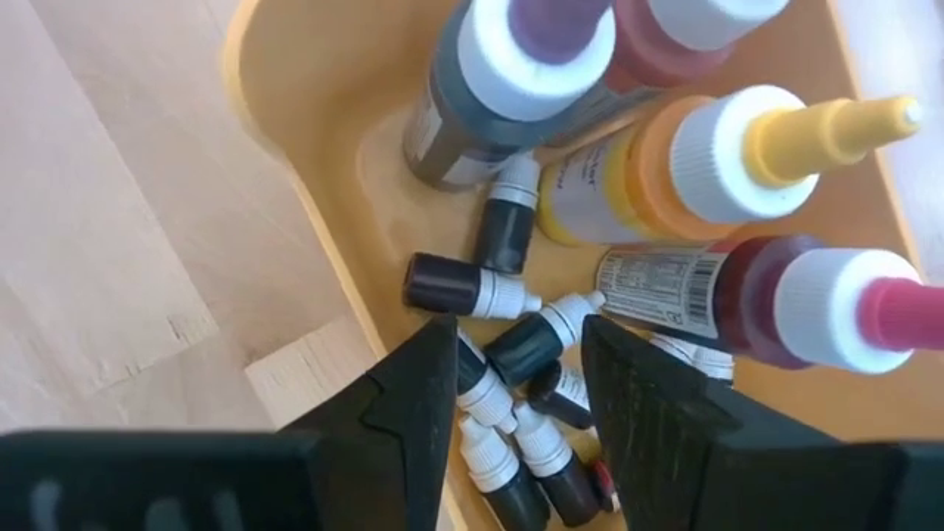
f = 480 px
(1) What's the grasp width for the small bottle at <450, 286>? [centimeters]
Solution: 1.7 cm
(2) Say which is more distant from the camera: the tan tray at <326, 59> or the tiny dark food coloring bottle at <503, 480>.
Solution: the tiny dark food coloring bottle
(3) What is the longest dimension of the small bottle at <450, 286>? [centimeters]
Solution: 5.0 cm
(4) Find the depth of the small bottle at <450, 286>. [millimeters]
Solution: 166 mm
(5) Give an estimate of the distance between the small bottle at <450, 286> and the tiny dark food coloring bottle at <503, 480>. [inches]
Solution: 2.8 in
